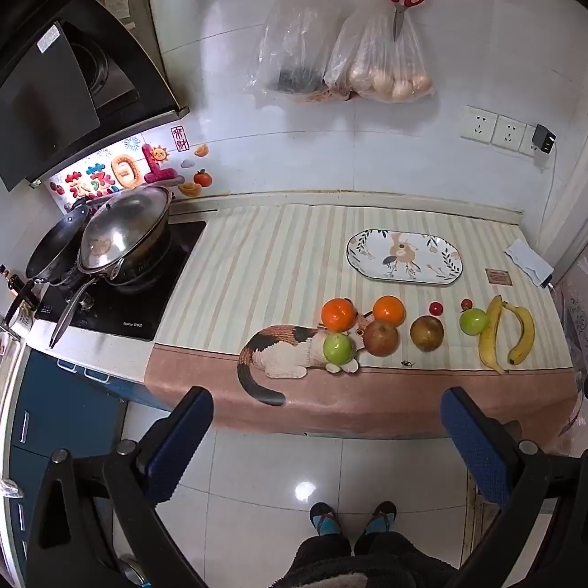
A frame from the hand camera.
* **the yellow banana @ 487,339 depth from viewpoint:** 49 cm
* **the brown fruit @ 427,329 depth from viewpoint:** 48 cm
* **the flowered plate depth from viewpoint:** 65 cm
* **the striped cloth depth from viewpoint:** 65 cm
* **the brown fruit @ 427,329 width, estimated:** 6 cm
